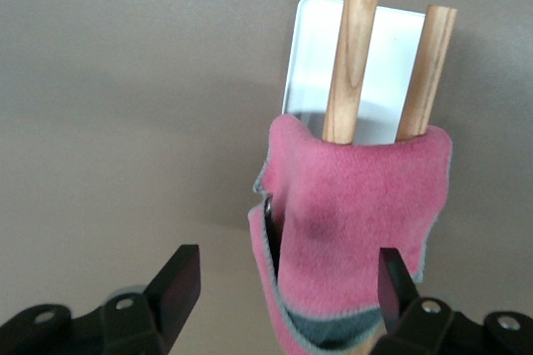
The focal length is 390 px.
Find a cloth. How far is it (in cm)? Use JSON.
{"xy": [339, 203], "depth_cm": 18.2}
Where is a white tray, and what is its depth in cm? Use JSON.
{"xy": [396, 27], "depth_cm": 28.4}
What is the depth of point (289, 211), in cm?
19.8
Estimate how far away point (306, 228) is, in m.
0.189
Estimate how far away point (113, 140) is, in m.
0.319
